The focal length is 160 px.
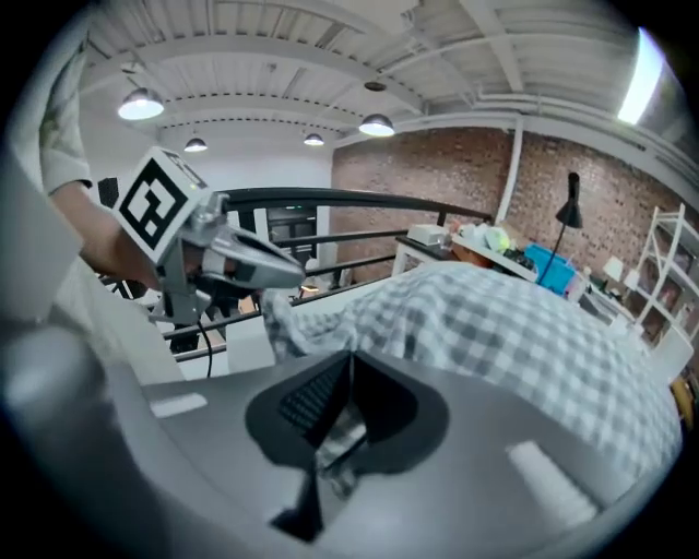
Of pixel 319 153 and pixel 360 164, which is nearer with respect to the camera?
pixel 360 164

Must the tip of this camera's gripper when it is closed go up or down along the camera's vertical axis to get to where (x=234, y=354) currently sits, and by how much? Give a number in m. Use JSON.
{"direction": "down", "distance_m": 0.077}

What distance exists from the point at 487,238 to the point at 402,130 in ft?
12.772

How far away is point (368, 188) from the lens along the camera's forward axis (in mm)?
4397

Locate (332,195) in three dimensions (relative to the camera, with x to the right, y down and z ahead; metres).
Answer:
(-0.083, -0.336, 0.686)

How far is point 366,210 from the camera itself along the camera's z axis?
4643 mm

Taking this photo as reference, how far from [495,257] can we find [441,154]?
10.150ft

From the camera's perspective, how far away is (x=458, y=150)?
2171mm

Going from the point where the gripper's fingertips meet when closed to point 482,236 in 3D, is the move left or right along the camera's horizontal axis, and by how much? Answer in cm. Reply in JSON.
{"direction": "right", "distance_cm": 56.3}

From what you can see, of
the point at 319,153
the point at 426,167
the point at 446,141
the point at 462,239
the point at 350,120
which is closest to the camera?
the point at 462,239

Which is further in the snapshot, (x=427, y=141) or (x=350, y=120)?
(x=350, y=120)

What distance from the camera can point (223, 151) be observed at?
3.484 metres

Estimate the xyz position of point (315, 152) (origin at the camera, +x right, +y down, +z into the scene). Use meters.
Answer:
(-1.302, -4.305, 5.091)

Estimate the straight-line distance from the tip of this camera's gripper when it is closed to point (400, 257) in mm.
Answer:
925

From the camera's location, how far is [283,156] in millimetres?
4597

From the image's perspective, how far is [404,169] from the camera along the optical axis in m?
3.244

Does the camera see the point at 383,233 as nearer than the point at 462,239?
No

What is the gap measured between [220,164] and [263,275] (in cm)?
613.1

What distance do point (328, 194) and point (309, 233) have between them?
627.0 centimetres

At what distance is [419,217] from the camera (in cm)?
321.0

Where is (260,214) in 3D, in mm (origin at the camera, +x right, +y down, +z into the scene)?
(-3280, -2080, 5340)

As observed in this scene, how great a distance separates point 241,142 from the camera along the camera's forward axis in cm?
365.1

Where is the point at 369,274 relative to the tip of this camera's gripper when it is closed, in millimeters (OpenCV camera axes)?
(542, 19, 4673)

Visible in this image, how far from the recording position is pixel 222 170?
3771mm

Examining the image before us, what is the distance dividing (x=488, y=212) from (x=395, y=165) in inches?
93.08

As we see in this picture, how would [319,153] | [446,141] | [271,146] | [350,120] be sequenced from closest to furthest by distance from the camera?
[446,141] < [350,120] < [271,146] < [319,153]

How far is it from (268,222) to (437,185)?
5557 millimetres
